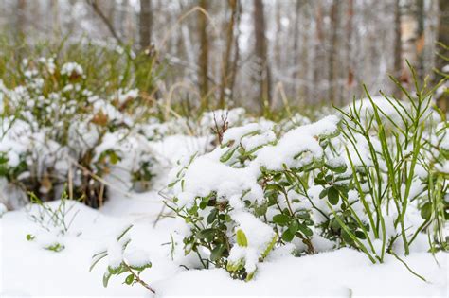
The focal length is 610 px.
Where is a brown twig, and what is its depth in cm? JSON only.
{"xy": [139, 279], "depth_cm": 61.1}
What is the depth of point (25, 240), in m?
0.821
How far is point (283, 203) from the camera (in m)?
0.672
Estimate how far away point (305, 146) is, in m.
0.601
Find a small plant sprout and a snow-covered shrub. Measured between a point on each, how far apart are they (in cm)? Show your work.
Small plant sprout: pixel (123, 261), depth ~ 59.1 cm
Snow-covered shrub: pixel (250, 194), depth ~ 63.6 cm
Gap across the image ~ 13.9 cm
Depth gap = 63.6 - 59.1 = 4.5 cm
Distance = sqrt(gap across the image**2 + depth gap**2) = sqrt(13.9**2 + 4.5**2) = 14.6 cm
